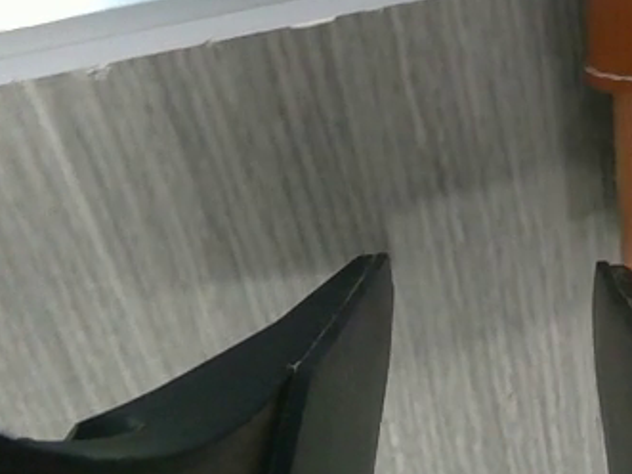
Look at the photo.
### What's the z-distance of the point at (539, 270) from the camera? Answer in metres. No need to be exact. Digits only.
0.16

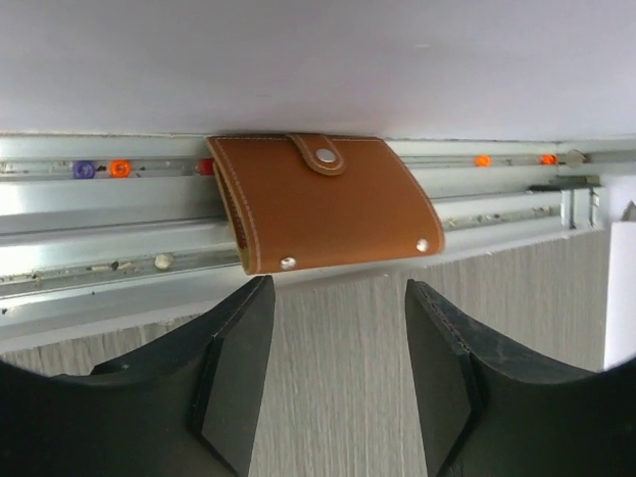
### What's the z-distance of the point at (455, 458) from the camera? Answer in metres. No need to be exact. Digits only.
0.08

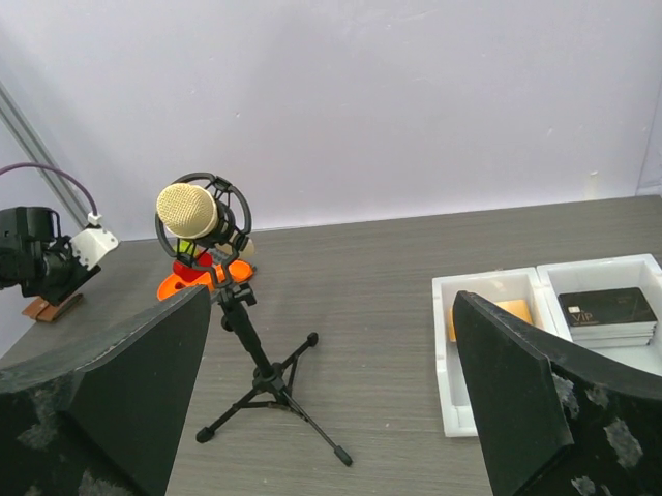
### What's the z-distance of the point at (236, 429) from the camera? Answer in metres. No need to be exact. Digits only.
0.55

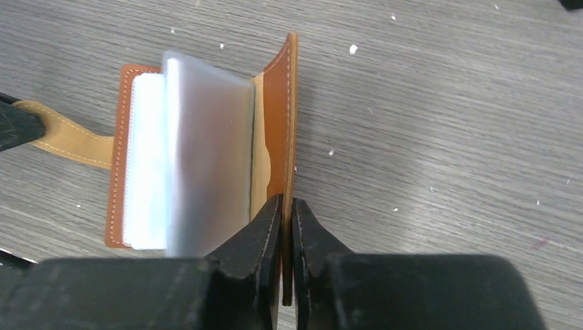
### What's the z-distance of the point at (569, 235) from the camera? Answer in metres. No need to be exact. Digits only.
0.17

